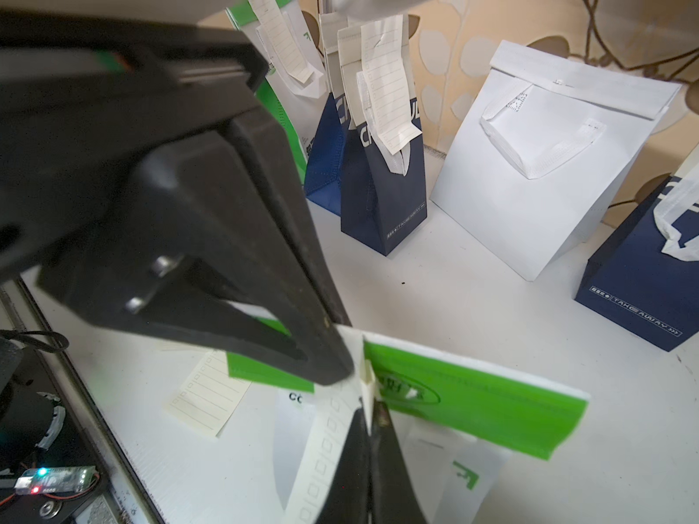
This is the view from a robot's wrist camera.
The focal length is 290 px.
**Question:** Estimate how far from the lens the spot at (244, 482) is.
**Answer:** 296 mm

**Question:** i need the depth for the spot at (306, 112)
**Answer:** 504 mm

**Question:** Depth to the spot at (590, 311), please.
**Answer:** 409 mm

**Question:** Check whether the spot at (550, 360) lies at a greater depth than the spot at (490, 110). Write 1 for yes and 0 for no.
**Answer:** 0

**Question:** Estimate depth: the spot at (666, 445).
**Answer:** 303 mm

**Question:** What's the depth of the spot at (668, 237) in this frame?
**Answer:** 320 mm

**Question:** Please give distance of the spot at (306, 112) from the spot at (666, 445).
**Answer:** 630 mm

